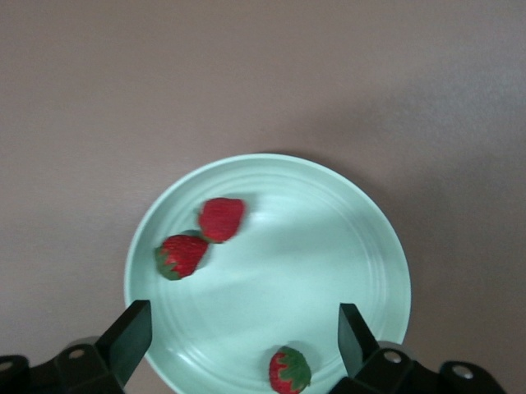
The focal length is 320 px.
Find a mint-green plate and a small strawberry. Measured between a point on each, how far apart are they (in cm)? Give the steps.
Mint-green plate: pixel (315, 246), depth: about 23.4 cm
Small strawberry: pixel (289, 371), depth: about 22.5 cm
Gap in the image plane: about 9.0 cm
Depth gap = 23.4 - 22.5 = 0.9 cm
Total distance = sqrt(gap in the image plane^2 + depth gap^2) = sqrt(9.0^2 + 0.9^2) = 9.0 cm
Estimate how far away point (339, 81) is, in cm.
22.4
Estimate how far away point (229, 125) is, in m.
0.23
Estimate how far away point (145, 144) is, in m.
0.24
